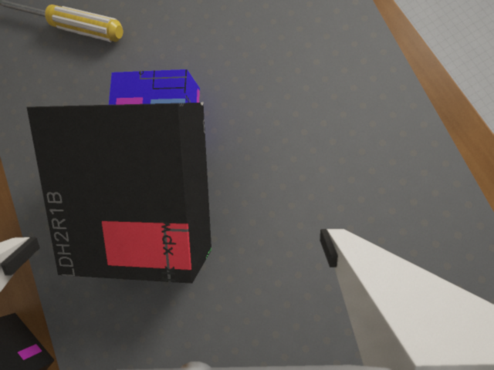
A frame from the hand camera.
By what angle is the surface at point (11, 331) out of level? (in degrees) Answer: 90
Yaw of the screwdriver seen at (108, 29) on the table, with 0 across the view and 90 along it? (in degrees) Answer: 19
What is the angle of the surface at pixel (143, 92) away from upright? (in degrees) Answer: 90
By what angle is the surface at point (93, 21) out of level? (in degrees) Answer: 7
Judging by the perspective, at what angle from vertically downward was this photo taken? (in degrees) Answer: 12
